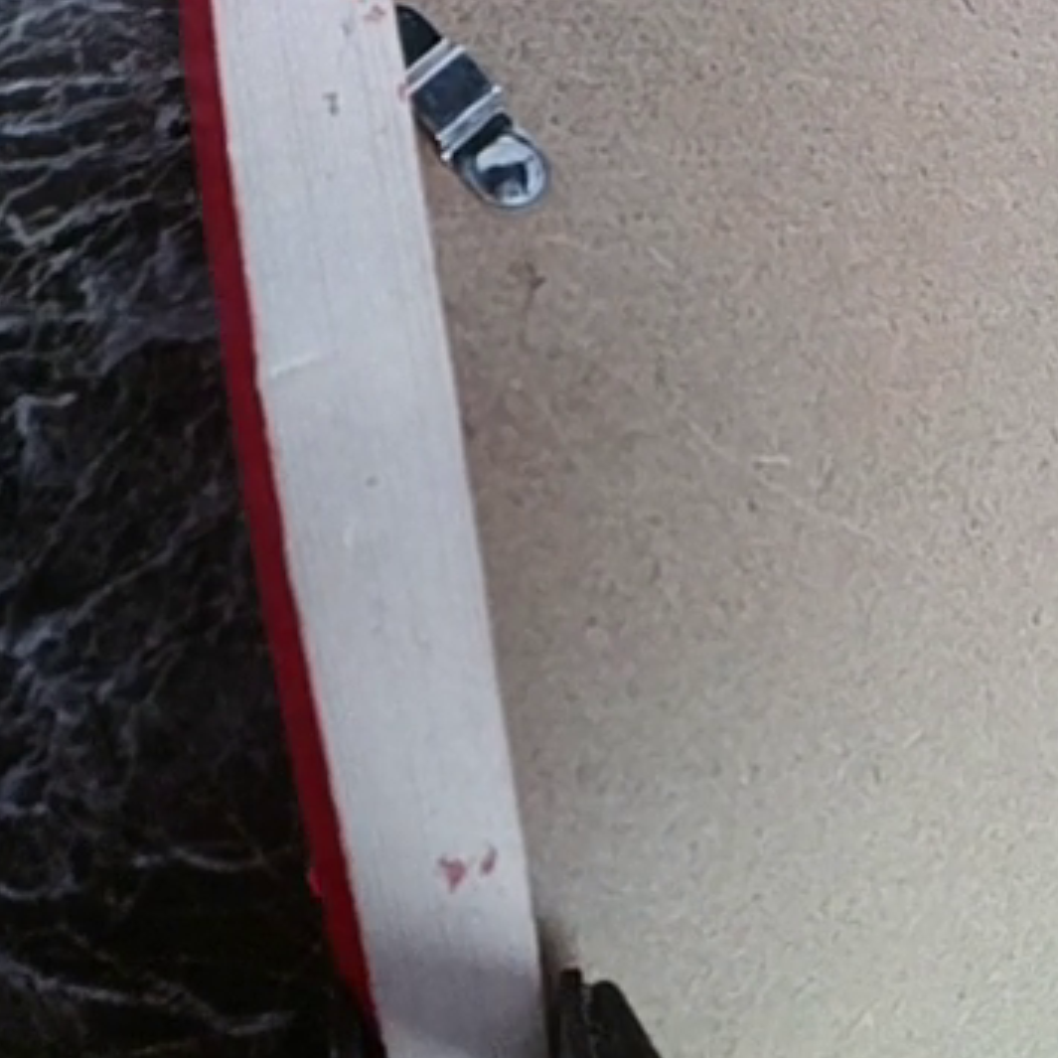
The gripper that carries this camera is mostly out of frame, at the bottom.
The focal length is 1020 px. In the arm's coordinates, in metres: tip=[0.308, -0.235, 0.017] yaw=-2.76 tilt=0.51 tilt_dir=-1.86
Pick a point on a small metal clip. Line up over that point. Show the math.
Small metal clip: pixel (460, 114)
Spot straight below the gripper: (463, 1031)
Offset right in the picture ≈ 0.001 m
Offset up in the picture ≈ 0.088 m
Picture right, in the arm's axes = (cos(yaw), sin(yaw)) = (cos(-2.76), sin(-2.76)) = (-0.928, -0.372)
Picture up, in the arm's axes = (-sin(yaw), cos(yaw)) = (0.372, -0.928)
Move = offset right * picture right + offset up * picture up = 0.001 * (-0.928, -0.372) + 0.088 * (0.372, -0.928) = (0.032, -0.082) m
Goal = tip + move = (0.308, -0.235) + (0.032, -0.082) = (0.340, -0.317) m
Distance to move = sqrt(0.032^2 + (-0.082)^2) = 0.088 m
Lined up before moving (within 0.02 m)? 0.088 >= 0.02, so no
